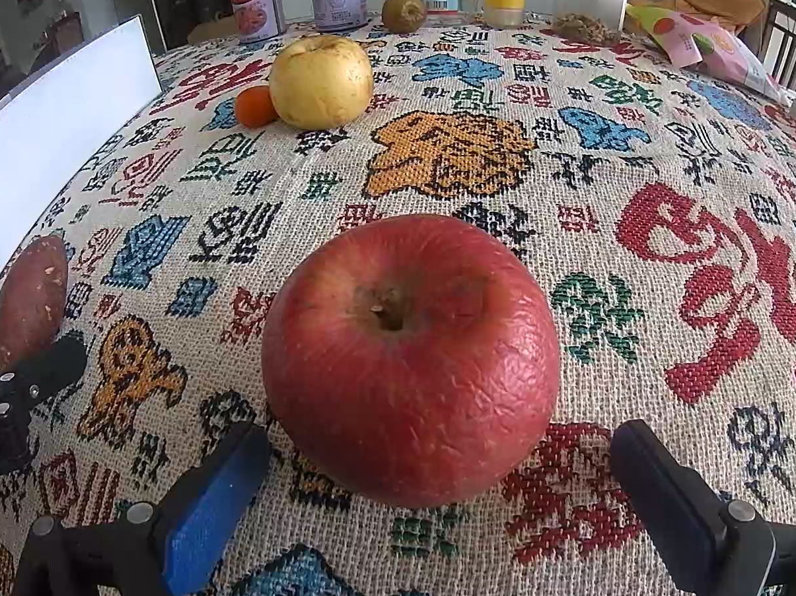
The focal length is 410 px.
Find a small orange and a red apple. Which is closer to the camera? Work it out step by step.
Small orange: pixel (252, 107), depth ≈ 22.1 cm
Red apple: pixel (410, 346), depth ≈ 7.6 cm
Depths: 7.6 < 22.1
Closer to the camera: red apple
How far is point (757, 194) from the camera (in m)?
0.179
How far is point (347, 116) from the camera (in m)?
0.212
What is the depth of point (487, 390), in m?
0.072
